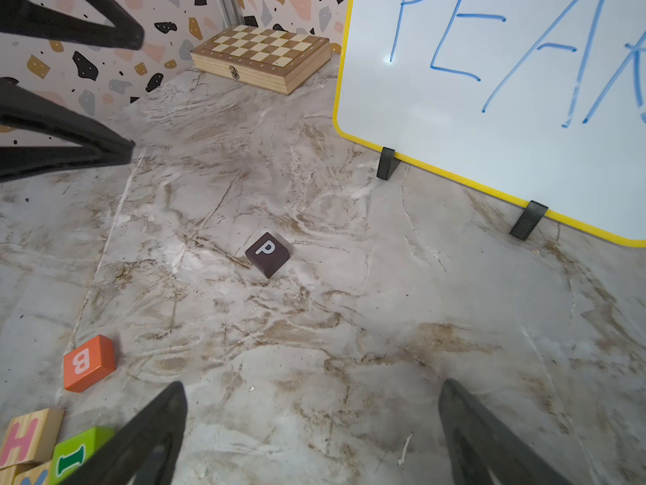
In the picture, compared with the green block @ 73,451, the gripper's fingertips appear higher.
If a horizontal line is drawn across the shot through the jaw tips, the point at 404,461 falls below it.
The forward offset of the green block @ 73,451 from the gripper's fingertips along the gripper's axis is 0.04 metres.
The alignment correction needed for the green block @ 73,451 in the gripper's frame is 0.16 metres left and 0.11 metres down.
